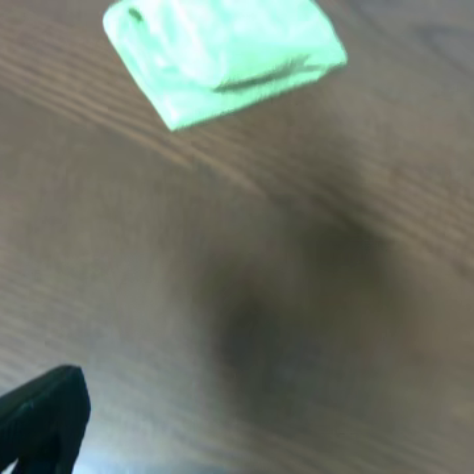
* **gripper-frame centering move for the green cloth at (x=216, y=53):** 46 millimeters to the left, 56 millimeters up.
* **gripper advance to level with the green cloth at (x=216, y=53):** 270 millimeters.
